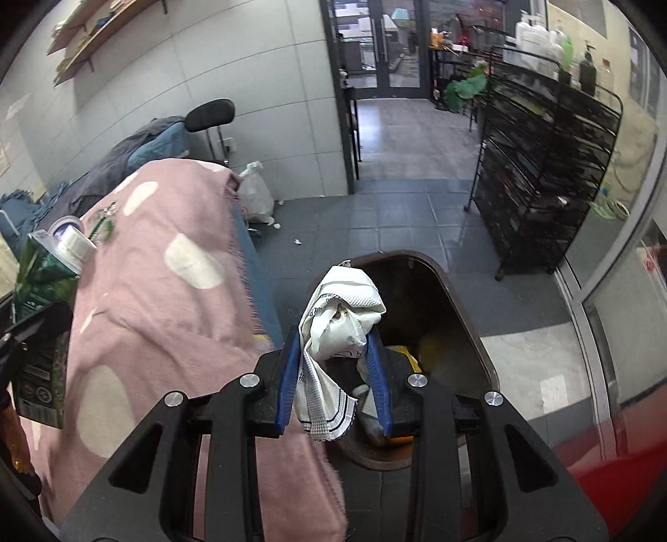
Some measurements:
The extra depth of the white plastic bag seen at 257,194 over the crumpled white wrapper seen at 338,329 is 115.4 centimeters.
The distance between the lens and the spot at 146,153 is 72.7 centimeters.
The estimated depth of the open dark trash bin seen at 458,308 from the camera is 32.0 centimeters.
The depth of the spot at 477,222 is 116.4 centimeters.
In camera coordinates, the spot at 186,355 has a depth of 14.2 centimeters.
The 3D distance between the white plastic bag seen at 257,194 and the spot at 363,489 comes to 136.0 centimeters.
